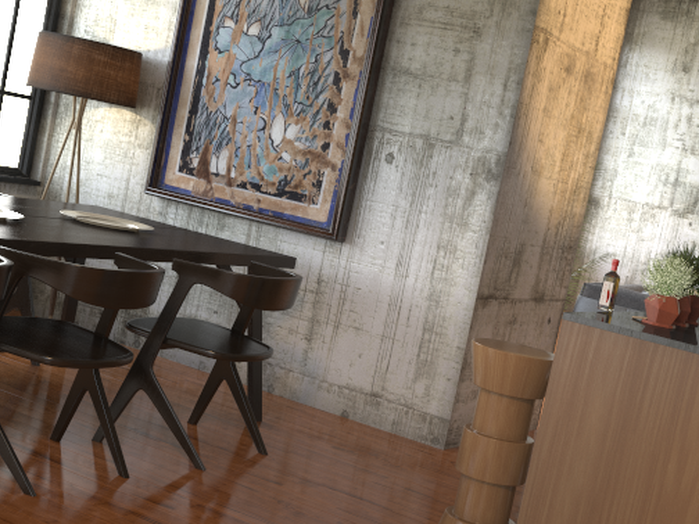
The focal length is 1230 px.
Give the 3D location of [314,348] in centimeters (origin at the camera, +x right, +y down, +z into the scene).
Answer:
(-23, 57, 807)

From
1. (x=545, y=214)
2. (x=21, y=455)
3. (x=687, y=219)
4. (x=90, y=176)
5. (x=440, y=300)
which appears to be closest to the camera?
(x=21, y=455)

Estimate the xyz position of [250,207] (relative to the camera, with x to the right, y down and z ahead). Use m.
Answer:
(-0.66, -0.37, 8.30)

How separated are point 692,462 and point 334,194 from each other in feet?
13.7

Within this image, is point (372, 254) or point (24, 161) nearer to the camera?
point (372, 254)

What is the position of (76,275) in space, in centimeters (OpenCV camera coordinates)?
(-112, 6, 512)

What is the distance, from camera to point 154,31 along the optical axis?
29.1 ft

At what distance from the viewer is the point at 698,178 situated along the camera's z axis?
17956 mm

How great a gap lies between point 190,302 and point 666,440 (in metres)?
4.95

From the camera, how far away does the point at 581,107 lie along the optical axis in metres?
8.24

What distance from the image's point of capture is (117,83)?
8396 millimetres

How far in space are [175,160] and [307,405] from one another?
198cm

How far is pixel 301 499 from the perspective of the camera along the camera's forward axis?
5886mm

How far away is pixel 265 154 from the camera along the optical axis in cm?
825

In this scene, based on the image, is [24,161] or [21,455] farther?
[24,161]

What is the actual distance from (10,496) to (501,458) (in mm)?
2070

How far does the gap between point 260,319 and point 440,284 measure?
1.16 meters

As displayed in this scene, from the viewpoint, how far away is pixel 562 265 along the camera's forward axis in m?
8.57

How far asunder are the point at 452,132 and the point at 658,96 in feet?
37.9

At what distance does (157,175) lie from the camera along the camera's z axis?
346 inches

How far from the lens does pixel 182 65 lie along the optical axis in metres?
8.64

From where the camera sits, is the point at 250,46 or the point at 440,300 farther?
the point at 250,46

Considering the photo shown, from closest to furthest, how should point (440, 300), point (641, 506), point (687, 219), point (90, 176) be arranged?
point (641, 506), point (440, 300), point (90, 176), point (687, 219)
